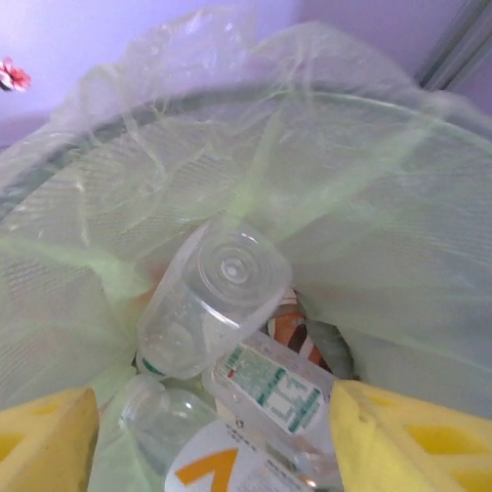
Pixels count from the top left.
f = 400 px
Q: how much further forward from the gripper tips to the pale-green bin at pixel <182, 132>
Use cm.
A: 8.3 centimeters
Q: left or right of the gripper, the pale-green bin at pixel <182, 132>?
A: Left
